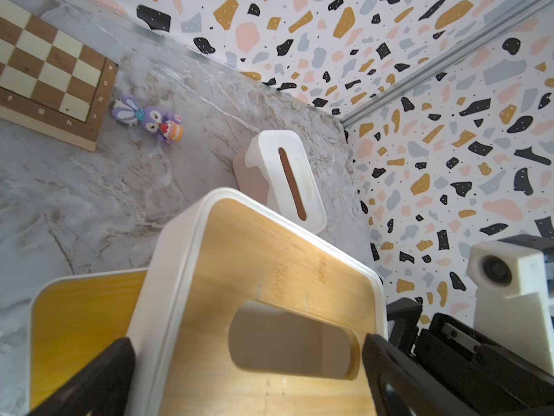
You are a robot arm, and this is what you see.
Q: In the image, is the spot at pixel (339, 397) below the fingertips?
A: Yes.
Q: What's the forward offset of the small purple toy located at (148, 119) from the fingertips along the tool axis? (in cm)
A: Around 30.0 centimeters to go.
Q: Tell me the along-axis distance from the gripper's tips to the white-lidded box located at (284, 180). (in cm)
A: Around 33.1 centimeters to go.
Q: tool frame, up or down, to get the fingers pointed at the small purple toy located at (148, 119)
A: For pointing at the small purple toy located at (148, 119), the required vertical shift in gripper coordinates is up.
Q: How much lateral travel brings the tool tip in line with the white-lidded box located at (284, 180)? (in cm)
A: Around 6.0 centimeters to the right.
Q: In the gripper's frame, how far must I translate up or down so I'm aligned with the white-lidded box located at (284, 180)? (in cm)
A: The up/down move of the end effector in its own frame that lines it up with the white-lidded box located at (284, 180) is 4.4 centimeters down.
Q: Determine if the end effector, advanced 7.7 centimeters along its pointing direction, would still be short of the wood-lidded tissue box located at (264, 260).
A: no
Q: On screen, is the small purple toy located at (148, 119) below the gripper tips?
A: No.
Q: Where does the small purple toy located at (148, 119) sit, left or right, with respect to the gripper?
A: For the small purple toy located at (148, 119), it's left.
